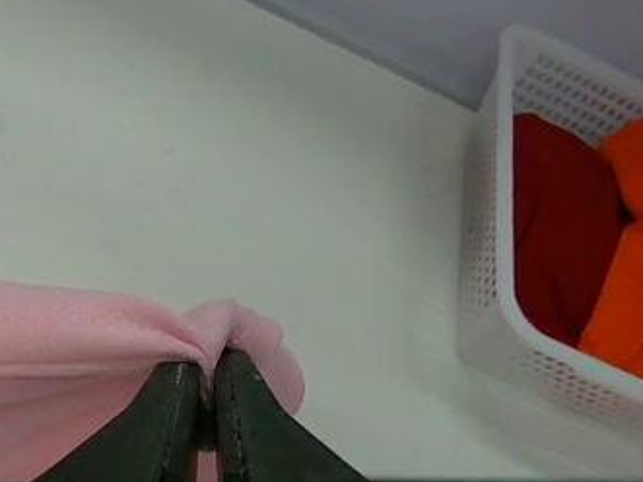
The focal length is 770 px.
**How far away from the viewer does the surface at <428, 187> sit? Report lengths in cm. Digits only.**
71.6

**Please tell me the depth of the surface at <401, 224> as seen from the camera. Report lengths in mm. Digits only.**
675

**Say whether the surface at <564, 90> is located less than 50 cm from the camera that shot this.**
nope

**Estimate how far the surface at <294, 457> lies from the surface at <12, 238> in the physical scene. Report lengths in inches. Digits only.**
17.9

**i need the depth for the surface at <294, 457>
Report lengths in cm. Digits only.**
8.8

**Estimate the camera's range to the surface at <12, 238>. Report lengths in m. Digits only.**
0.493

